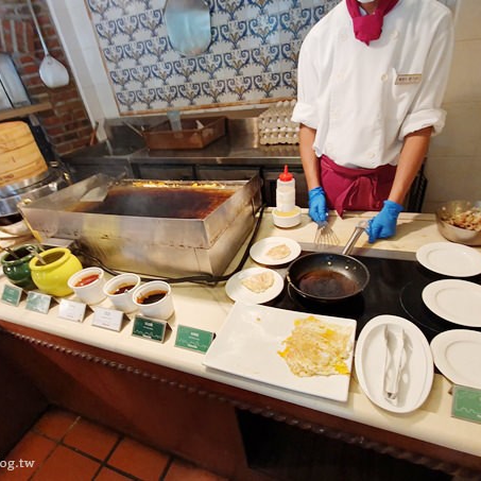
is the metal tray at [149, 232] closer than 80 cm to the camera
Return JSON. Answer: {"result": false}
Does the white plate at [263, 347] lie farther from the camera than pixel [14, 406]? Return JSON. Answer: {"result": false}
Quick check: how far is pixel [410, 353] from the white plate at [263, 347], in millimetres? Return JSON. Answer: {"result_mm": 321}
